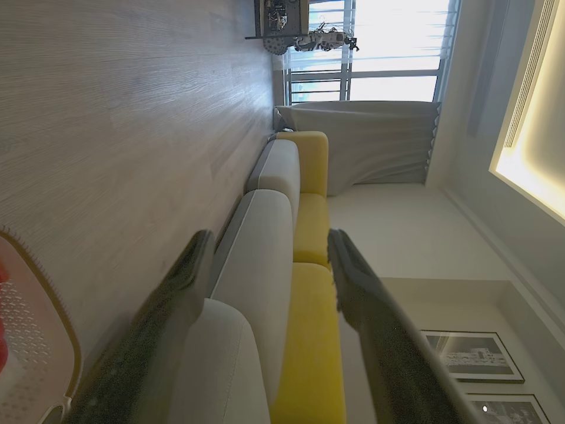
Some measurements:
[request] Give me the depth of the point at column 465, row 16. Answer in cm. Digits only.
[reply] 307.1
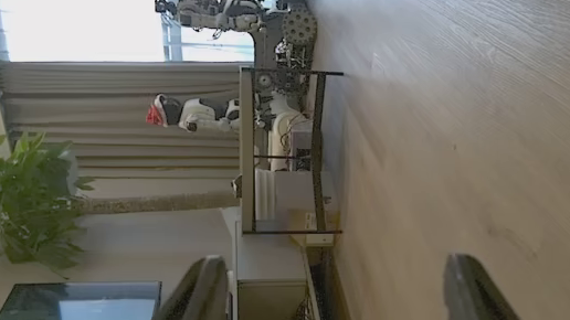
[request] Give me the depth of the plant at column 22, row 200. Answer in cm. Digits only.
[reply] 339.1
